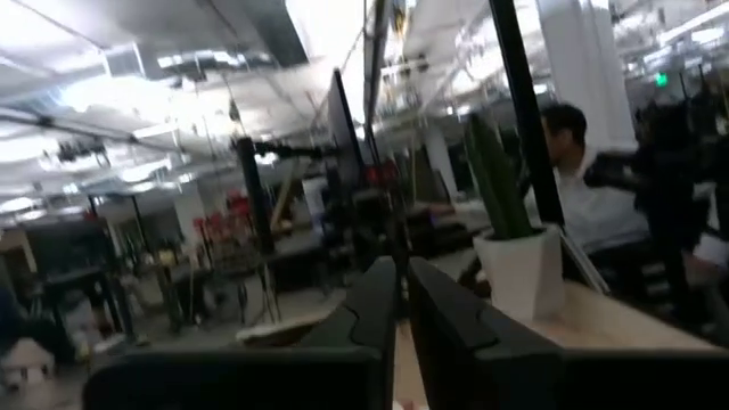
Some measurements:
- From the spot at pixel 278,43, how far is the spot at pixel 66,288, in meters? Number only.
= 3.10
- Between the spot at pixel 66,288 and the spot at pixel 156,24, which is at greater depth?
= spot at pixel 66,288
- Depth estimate for the spot at pixel 428,138, please. I need it in meters. Number only.
= 4.27
- How far does the spot at pixel 278,43 lie from the point of view of this shot, in meters? Number only.
= 3.29
- From the spot at pixel 272,336, how far is the spot at pixel 156,24, in meters? Number only.
= 3.31
